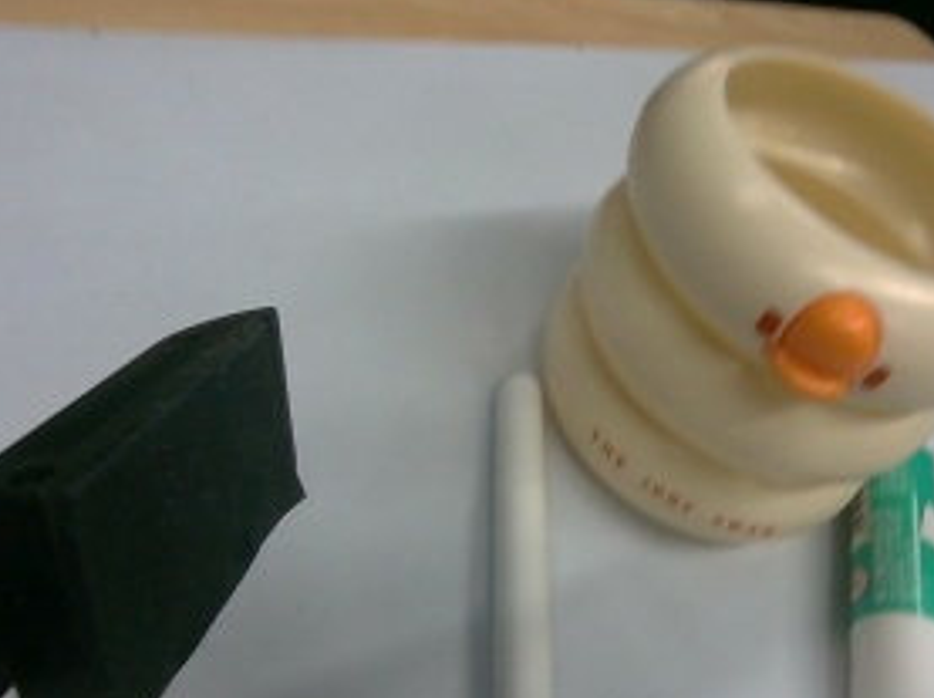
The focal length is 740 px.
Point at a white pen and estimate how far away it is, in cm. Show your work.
Location: (517, 544)
Opposite edges: (493, 544), (547, 544)
Apparent size = 547 − 493 = 54 px
Physical size ≈ 1.3 cm
Depth = focal length × physical size / apparent size = 740 × 1.3 / 54 = 17.8 cm
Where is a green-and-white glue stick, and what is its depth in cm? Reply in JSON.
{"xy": [898, 578], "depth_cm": 18.6}
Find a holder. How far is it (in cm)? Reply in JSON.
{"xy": [709, 362], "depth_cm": 15.3}
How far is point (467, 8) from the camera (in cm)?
38.5
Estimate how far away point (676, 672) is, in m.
0.173
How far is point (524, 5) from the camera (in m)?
0.408
